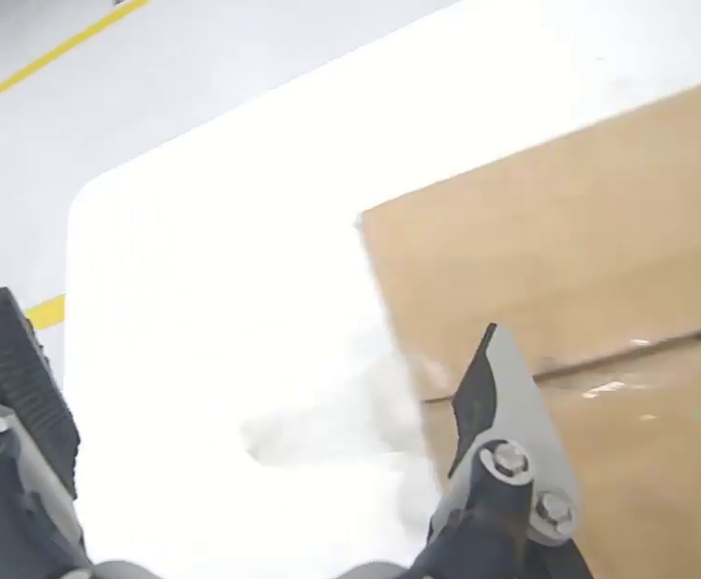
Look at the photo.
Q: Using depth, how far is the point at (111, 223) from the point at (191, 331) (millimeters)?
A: Looks like 215 mm.
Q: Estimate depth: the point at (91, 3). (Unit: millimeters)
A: 1999 mm.
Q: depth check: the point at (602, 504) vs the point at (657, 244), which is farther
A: The point at (657, 244) is the farther one.
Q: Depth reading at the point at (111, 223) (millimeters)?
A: That's 546 mm.
